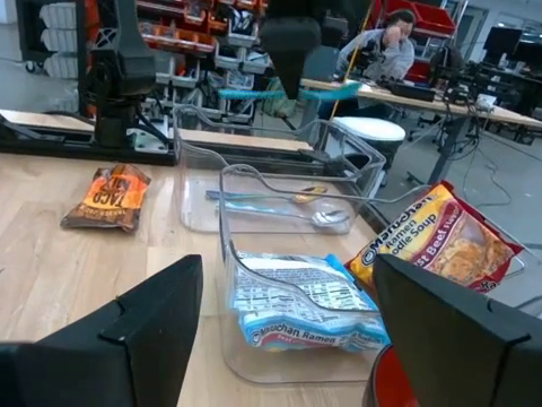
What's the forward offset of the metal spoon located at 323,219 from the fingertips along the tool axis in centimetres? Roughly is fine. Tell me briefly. About 35 cm, forward only.
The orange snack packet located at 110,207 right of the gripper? no
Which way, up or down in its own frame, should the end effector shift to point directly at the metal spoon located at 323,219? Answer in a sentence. Move the gripper down.
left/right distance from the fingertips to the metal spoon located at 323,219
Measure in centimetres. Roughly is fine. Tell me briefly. 8 cm to the right, more or less.
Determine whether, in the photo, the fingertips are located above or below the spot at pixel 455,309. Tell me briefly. In the photo, the fingertips are above the spot at pixel 455,309.
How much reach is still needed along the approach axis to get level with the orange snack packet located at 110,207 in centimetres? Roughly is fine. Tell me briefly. About 29 cm along the axis.
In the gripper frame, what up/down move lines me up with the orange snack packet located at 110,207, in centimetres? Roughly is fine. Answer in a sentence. Go 9 cm down.
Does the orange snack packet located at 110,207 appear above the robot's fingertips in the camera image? Yes.
